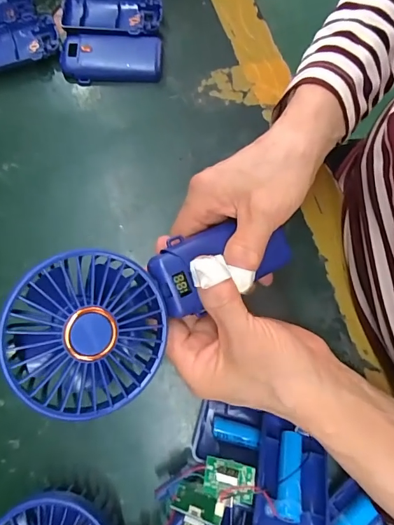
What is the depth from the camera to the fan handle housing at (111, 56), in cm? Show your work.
Opposite edges: (59, 59), (162, 59)
Physical size across the line of sight: about 9.7 cm
Size in pixels = 162 - 59 = 103 px
Focal length: about 390 px
Depth = focal length * physical size / size in pixels = 390 * 9.7 / 103 = 36.7 cm
